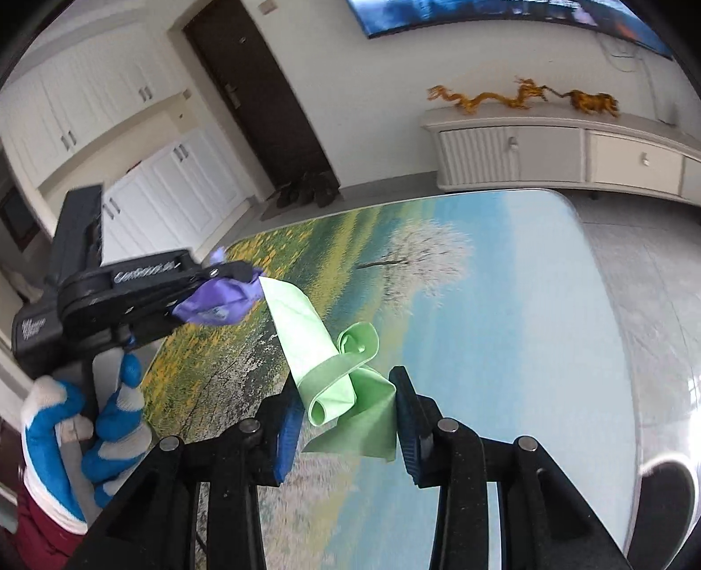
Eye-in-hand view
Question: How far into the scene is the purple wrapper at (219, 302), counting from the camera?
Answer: 5.9 inches, roughly.

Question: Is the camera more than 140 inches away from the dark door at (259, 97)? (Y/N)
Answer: N

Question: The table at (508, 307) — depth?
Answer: Estimated at 7.6 inches.

